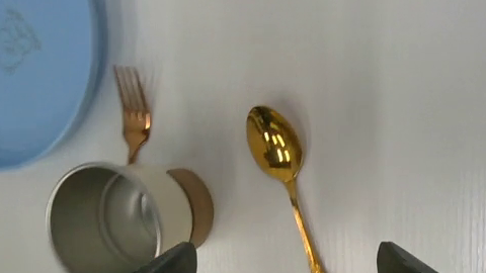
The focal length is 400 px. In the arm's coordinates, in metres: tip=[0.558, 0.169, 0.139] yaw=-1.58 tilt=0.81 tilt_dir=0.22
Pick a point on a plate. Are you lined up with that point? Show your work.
Plate: pixel (35, 38)
Where the gripper would land, going straight down: (329, 208)
Gap right in the image ≈ -0.220 m
Gap up in the image ≈ 0.121 m
Image right, in the arm's axes = (cos(yaw), sin(yaw)) = (cos(-1.58), sin(-1.58)) = (-0.009, -1.000)
Image up, in the arm's axes = (-sin(yaw), cos(yaw)) = (1.000, -0.009)
Move = gap right * image right + gap up * image up = -0.220 * (-0.009, -1.000) + 0.121 * (1.000, -0.009) = (0.123, 0.219) m
Target = tip + move = (0.558, 0.169) + (0.123, 0.219) = (0.681, 0.388) m
Length of the move = sqrt(0.123^2 + 0.219^2) = 0.251 m
Lined up (within 0.02 m)? 0.251 >= 0.02, so no
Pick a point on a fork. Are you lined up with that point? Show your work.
Fork: pixel (137, 116)
Where the gripper would land, going straight down: (329, 208)
Gap right in the image ≈ -0.141 m
Gap up in the image ≈ 0.063 m
Image right, in the arm's axes = (cos(yaw), sin(yaw)) = (cos(-1.58), sin(-1.58)) = (-0.009, -1.000)
Image up, in the arm's axes = (-sin(yaw), cos(yaw)) = (1.000, -0.009)
Move = gap right * image right + gap up * image up = -0.141 * (-0.009, -1.000) + 0.063 * (1.000, -0.009) = (0.064, 0.140) m
Target = tip + move = (0.558, 0.169) + (0.064, 0.140) = (0.622, 0.309) m
Length of the move = sqrt(0.064^2 + 0.140^2) = 0.154 m
Lined up (within 0.02 m)? 0.154 >= 0.02, so no
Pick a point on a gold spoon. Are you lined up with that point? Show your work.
Gold spoon: pixel (273, 144)
Where the gripper would land, going straight down: (329, 208)
Gap right in the image ≈ -0.031 m
Gap up in the image ≈ 0.042 m
Image right, in the arm's axes = (cos(yaw), sin(yaw)) = (cos(-1.58), sin(-1.58)) = (-0.009, -1.000)
Image up, in the arm's axes = (-sin(yaw), cos(yaw)) = (1.000, -0.009)
Move = gap right * image right + gap up * image up = -0.031 * (-0.009, -1.000) + 0.042 * (1.000, -0.009) = (0.042, 0.031) m
Target = tip + move = (0.558, 0.169) + (0.042, 0.031) = (0.600, 0.200) m
Length of the move = sqrt(0.042^2 + 0.031^2) = 0.052 m
Lined up (within 0.02 m)? 0.052 >= 0.02, so no
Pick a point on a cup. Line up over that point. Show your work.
Cup: pixel (114, 215)
Where the gripper would land, going straight down: (329, 208)
Gap right in the image ≈ -0.136 m
Gap up in the image ≈ -0.005 m
Image right, in the arm's axes = (cos(yaw), sin(yaw)) = (cos(-1.58), sin(-1.58)) = (-0.009, -1.000)
Image up, in the arm's axes = (-sin(yaw), cos(yaw)) = (1.000, -0.009)
Move = gap right * image right + gap up * image up = -0.136 * (-0.009, -1.000) + (-0.005) * (1.000, -0.009) = (-0.004, 0.136) m
Target = tip + move = (0.558, 0.169) + (-0.004, 0.136) = (0.554, 0.305) m
Length of the move = sqrt((-0.004)^2 + 0.136^2) = 0.136 m
Lined up before the move (within 0.02 m)? 0.136 >= 0.02, so no
